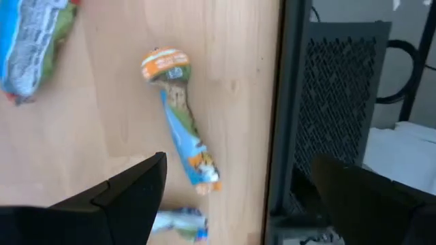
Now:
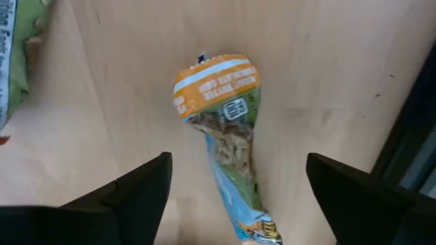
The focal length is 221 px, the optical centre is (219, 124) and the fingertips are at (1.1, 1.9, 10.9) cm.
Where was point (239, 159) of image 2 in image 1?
[180, 101]
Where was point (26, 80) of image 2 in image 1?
[52, 65]
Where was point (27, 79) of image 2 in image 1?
[53, 64]
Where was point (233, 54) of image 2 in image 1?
[174, 47]
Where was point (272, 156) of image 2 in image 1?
[205, 114]
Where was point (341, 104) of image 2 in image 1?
[240, 76]
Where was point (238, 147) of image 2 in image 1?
[178, 93]
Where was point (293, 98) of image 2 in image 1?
[212, 74]
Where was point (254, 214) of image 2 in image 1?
[194, 141]
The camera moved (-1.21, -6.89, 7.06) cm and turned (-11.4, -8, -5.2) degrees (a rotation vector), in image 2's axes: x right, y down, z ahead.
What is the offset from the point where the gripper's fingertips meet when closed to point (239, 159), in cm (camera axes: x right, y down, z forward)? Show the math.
In image 1: (180, 101)
Lens distortion: small
With the camera's turn undone = (180, 101) rotated by (11.4, 8, 5.2) degrees = (215, 53)
Disparity in y = 53 - 159 = -106 px
Pixels from centre = 53 - 124 = -71 px
Depth = (focal length × move down - pixels from centre × move ahead) / disparity = (221 × (-6.89) - (-71) × 7.06) / (-106) = (-1522.69 - (-501.26)) / (-106) = -1021.43 / (-106) = 9.6 cm
Right of the camera = (x - centre x) × depth / focal length = (239 - 219) × 9.6 / 221 = 0.9 cm
Down from the camera = (y - centre y) × depth / focal length = (159 - 124) × 9.6 / 221 = 1.5 cm
Offset = (right, down, depth) - fingertips = (0.9, 1.5, 9.6) - (1.1, 1.9, 10.9) = (-0.2, -0.4, -1.3) cm
Between the fingers? yes
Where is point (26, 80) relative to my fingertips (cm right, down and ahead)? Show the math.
In image 1: (52, 65)
Lens distortion: small
With the camera's turn undone = (52, 65) rotated by (11.4, 8, 5.2) degrees = (93, 9)
Disparity in y = 9 - 80 = -71 px
Pixels from centre = 9 - 124 = -115 px
Depth = (focal length × move down - pixels from centre × move ahead) / disparity = (221 × (-6.89) - (-115) × 7.06) / (-71) = (-1522.69 - (-811.9)) / (-71) = -710.79 / (-71) = 10.0 cm
Right of the camera = (x - centre x) × depth / focal length = (26 - 219) × 10.0 / 221 = -8.7 cm
Down from the camera = (y - centre y) × depth / focal length = (80 - 124) × 10.0 / 221 = -2.0 cm
Offset = (right, down, depth) - fingertips = (-8.7, -2.0, 10.0) - (1.1, 1.9, 10.9) = (-9.8, -3.9, -0.9) cm
Between the fingers? no
